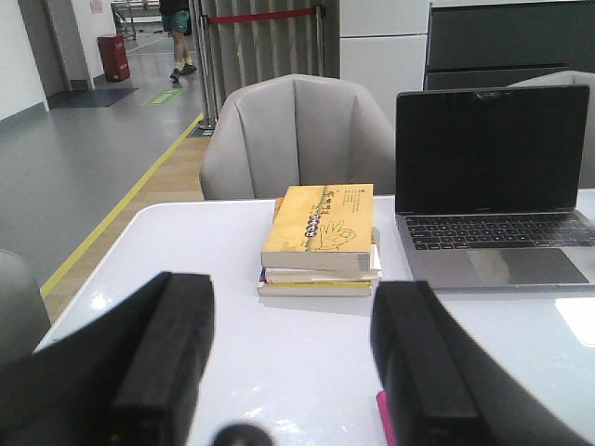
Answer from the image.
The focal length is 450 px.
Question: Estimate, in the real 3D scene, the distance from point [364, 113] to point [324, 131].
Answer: 10.5 centimeters

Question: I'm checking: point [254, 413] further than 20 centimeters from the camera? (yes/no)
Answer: yes

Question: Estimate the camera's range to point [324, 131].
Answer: 111.9 centimeters

